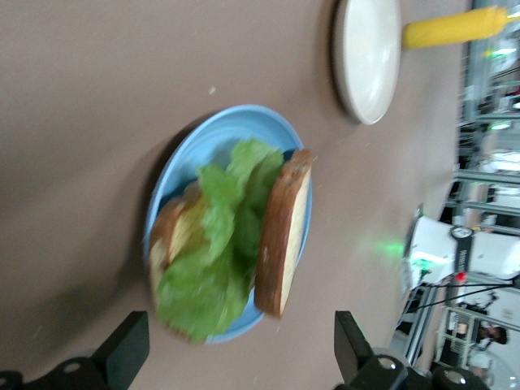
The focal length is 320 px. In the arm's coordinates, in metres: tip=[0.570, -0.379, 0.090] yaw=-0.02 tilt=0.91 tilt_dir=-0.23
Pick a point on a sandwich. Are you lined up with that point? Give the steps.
Sandwich: pixel (226, 239)
Spot straight below the gripper: (184, 288)
Error right in the image ≈ 0.038 m
Error up in the image ≈ 0.021 m
Image right, in the arm's axes = (cos(yaw), sin(yaw)) = (cos(-0.02), sin(-0.02)) = (1.000, -0.020)
Image up, in the arm's axes = (-sin(yaw), cos(yaw)) = (0.020, 1.000)
Move = error right * image right + error up * image up = 0.038 * (1.000, -0.020) + 0.021 * (0.020, 1.000) = (0.038, 0.020) m
Target = tip + move = (0.570, -0.379) + (0.038, 0.020) = (0.608, -0.359) m
Length of the move = sqrt(0.038^2 + 0.020^2) = 0.043 m
Lined up (within 0.02 m)? 0.043 >= 0.02, so no
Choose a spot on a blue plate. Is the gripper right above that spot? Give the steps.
Blue plate: pixel (210, 142)
Spot straight below the gripper: (184, 288)
Error right in the image ≈ 0.071 m
Error up in the image ≈ 0.082 m
Image right, in the arm's axes = (cos(yaw), sin(yaw)) = (cos(-0.02), sin(-0.02)) = (1.000, -0.020)
Image up, in the arm's axes = (-sin(yaw), cos(yaw)) = (0.020, 1.000)
Move = error right * image right + error up * image up = 0.071 * (1.000, -0.020) + 0.082 * (0.020, 1.000) = (0.073, 0.081) m
Target = tip + move = (0.570, -0.379) + (0.073, 0.081) = (0.643, -0.298) m
Length of the move = sqrt(0.073^2 + 0.081^2) = 0.109 m
Lined up (within 0.02 m)? 0.109 >= 0.02, so no
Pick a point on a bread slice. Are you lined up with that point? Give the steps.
Bread slice: pixel (284, 218)
Spot straight below the gripper: (184, 288)
Error right in the image ≈ 0.053 m
Error up in the image ≈ 0.038 m
Image right, in the arm's axes = (cos(yaw), sin(yaw)) = (cos(-0.02), sin(-0.02)) = (1.000, -0.020)
Image up, in the arm's axes = (-sin(yaw), cos(yaw)) = (0.020, 1.000)
Move = error right * image right + error up * image up = 0.053 * (1.000, -0.020) + 0.038 * (0.020, 1.000) = (0.054, 0.037) m
Target = tip + move = (0.570, -0.379) + (0.054, 0.037) = (0.624, -0.342) m
Length of the move = sqrt(0.054^2 + 0.037^2) = 0.065 m
Lined up (within 0.02 m)? 0.065 >= 0.02, so no
